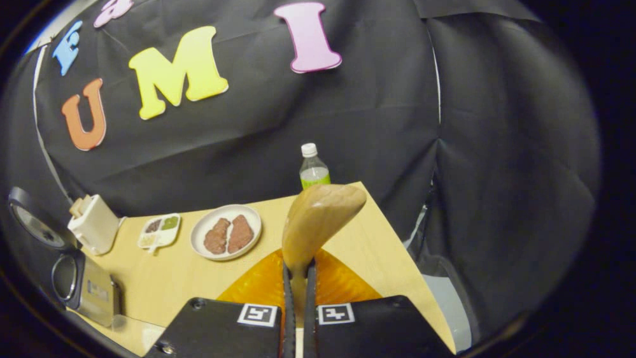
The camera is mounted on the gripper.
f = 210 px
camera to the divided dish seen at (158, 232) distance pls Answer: 47.0 centimeters
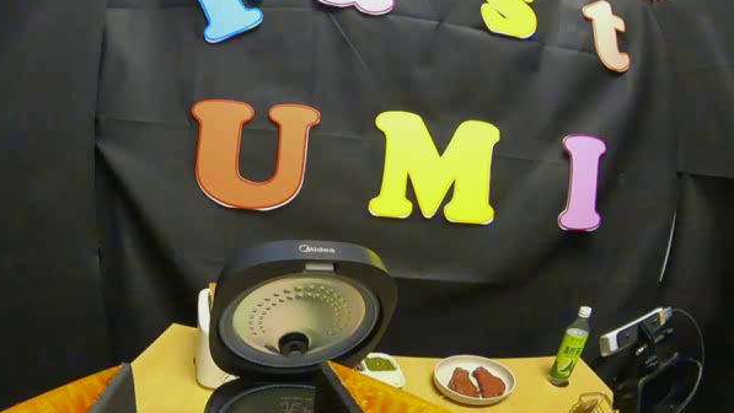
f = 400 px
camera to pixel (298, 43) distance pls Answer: 88.2 centimeters
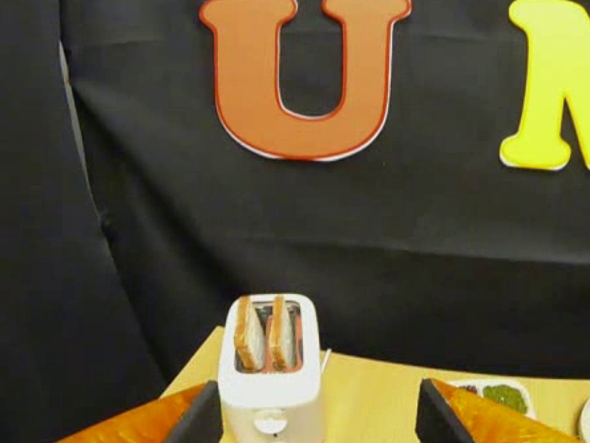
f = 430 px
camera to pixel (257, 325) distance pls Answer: 50.9 centimeters
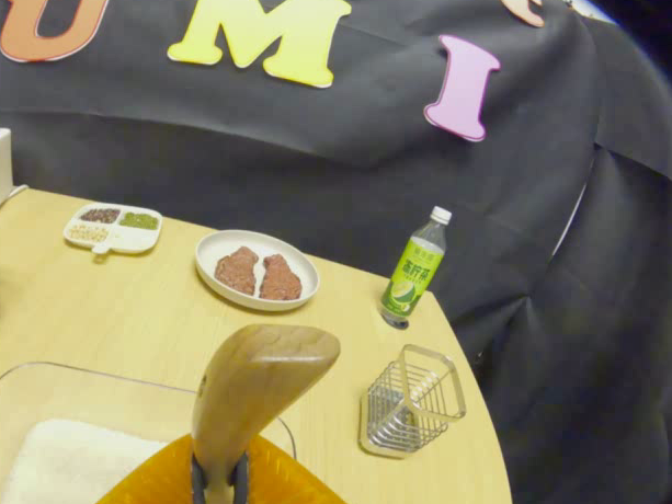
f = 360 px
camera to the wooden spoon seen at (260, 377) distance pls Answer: 8.3 centimeters
